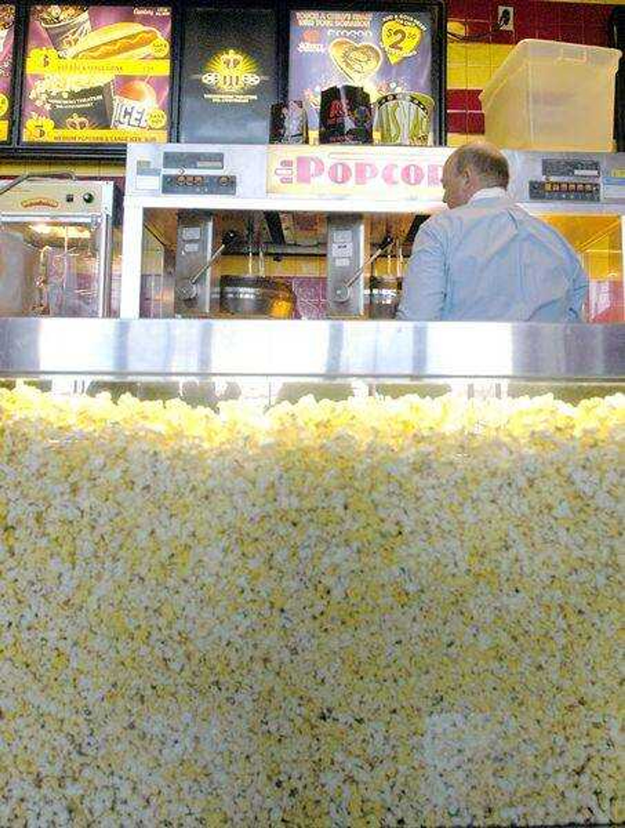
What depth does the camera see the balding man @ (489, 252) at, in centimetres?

Around 371.5 centimetres.

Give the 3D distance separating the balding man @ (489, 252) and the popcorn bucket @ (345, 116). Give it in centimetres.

Around 117.0 centimetres.

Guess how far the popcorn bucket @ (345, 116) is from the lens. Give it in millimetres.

Around 4624 millimetres.

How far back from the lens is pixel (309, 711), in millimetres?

Around 2610 millimetres.

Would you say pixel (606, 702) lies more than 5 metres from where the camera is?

No.

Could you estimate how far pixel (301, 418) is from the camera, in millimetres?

Around 2656 millimetres.

